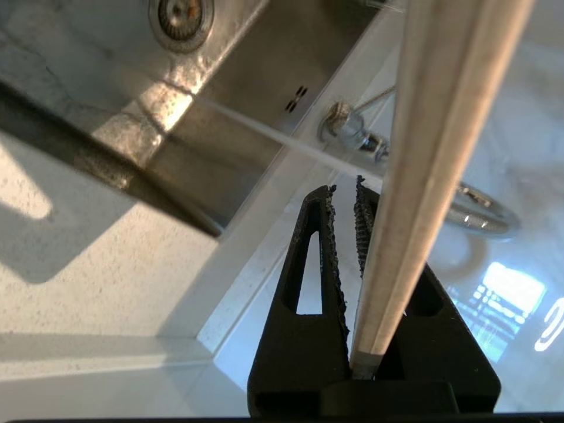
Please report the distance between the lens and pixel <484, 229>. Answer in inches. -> Approx. 14.2 in.
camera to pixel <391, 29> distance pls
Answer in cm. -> Approx. 61.7 cm.
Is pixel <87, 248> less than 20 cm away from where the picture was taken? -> No.
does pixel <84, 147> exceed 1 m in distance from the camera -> No.
